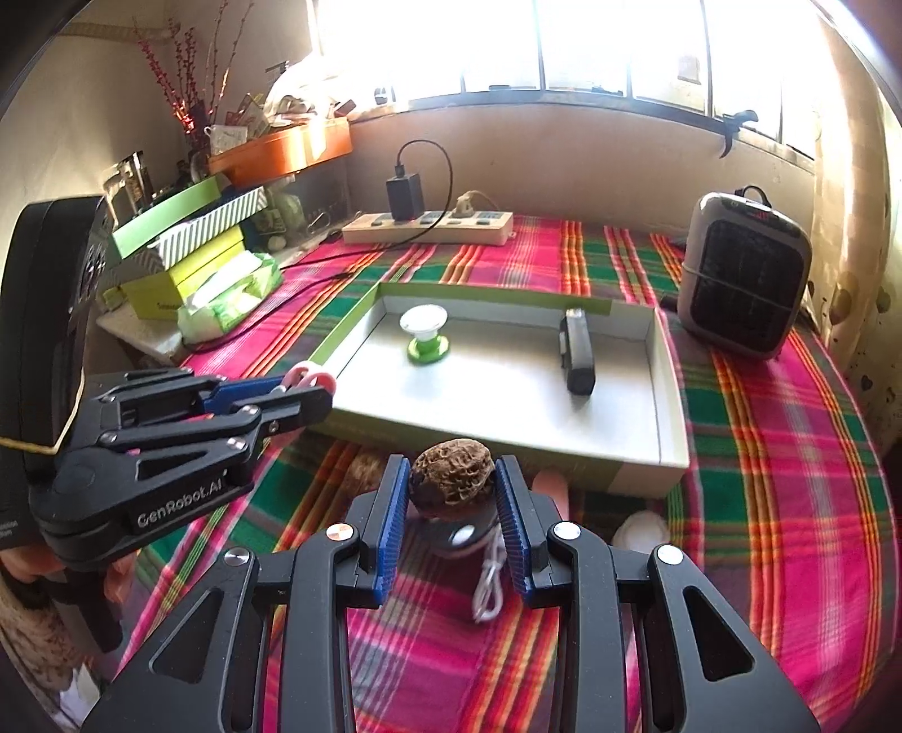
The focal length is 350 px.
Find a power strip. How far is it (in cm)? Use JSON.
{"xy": [486, 227], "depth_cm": 41.4}
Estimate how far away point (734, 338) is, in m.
0.220
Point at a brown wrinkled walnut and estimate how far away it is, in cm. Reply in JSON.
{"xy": [452, 482], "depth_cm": 10.5}
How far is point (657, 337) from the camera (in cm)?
21.8
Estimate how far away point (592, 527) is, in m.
0.158
